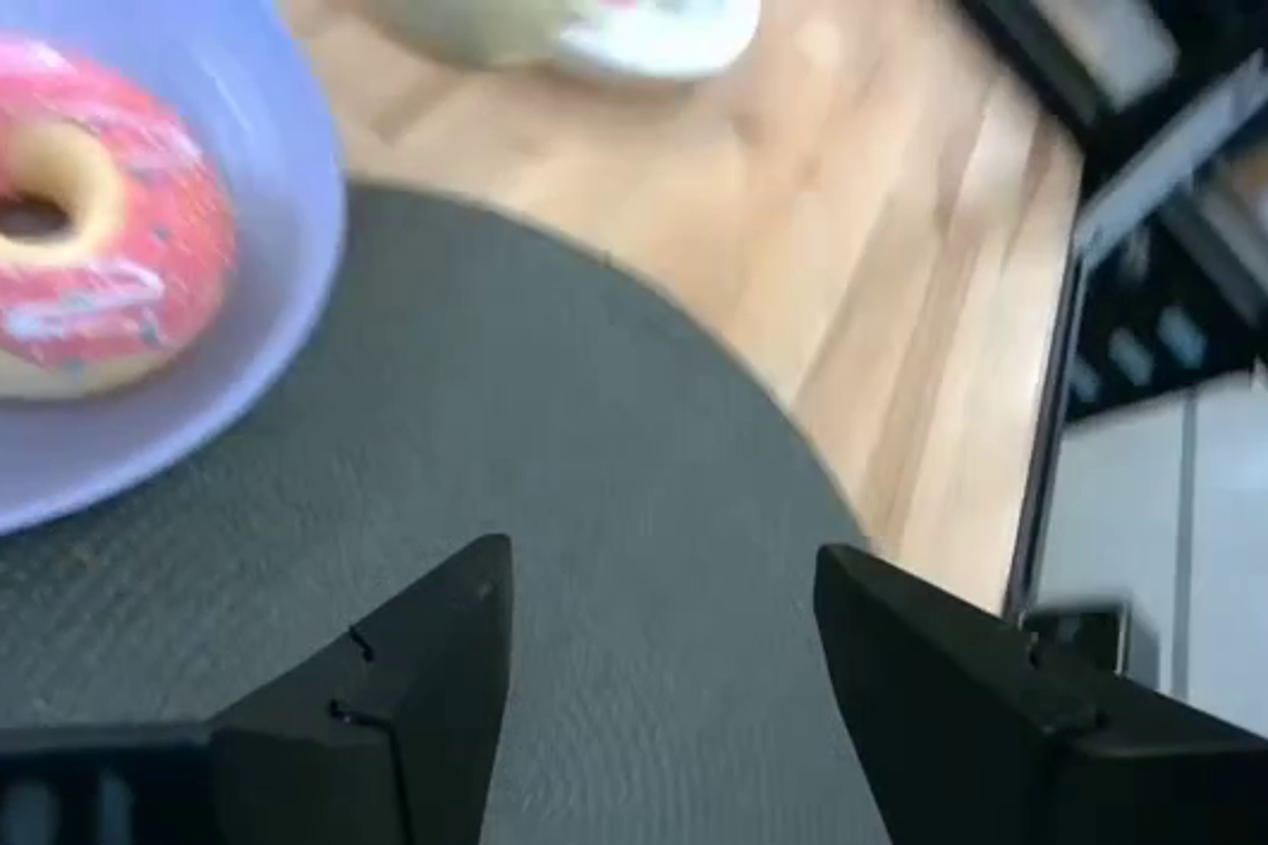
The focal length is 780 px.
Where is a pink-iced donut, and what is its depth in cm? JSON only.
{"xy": [1, 312], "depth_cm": 15.8}
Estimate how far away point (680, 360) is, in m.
0.315
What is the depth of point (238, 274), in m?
0.209
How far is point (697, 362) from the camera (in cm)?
32.0
